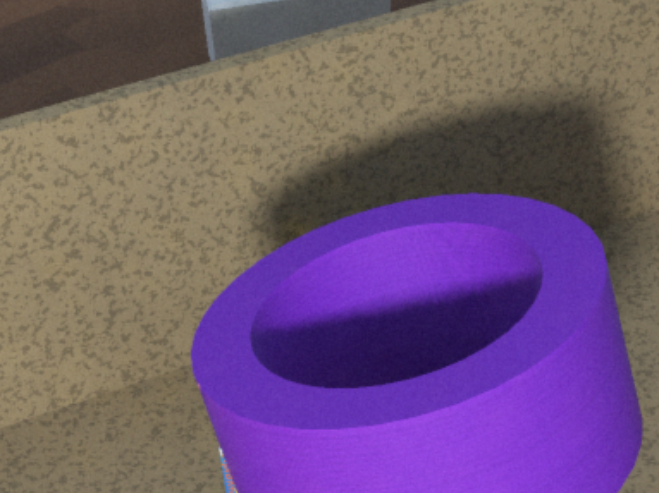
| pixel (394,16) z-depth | 564 mm |
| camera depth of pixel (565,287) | 389 mm |
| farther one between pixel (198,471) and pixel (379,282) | pixel (198,471) |
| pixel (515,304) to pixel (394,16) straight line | 163 mm |
